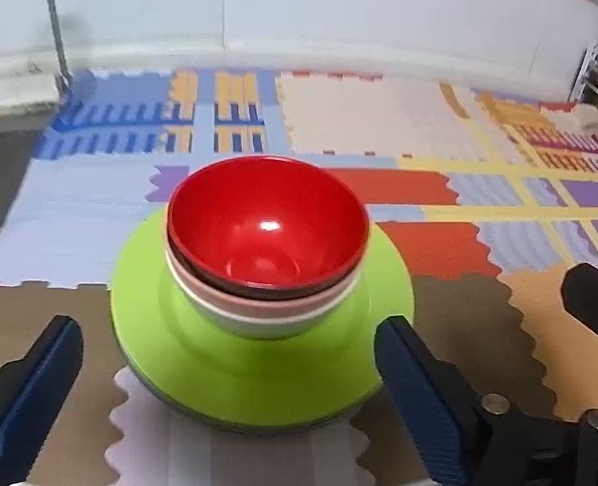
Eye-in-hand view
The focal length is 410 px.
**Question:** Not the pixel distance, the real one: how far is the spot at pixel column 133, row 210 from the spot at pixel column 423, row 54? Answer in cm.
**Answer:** The 3D distance between the spot at pixel column 133, row 210 and the spot at pixel column 423, row 54 comes to 52.9 centimetres.

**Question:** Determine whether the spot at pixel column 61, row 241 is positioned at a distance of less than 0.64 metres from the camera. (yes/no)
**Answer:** Yes

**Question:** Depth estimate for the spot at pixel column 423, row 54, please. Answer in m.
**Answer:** From where the picture was taken, the spot at pixel column 423, row 54 is about 0.609 metres away.

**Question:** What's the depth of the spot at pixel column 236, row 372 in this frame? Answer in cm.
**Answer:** The spot at pixel column 236, row 372 lies at roughly 25.0 centimetres from the camera.

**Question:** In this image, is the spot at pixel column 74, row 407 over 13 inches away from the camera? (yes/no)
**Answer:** No

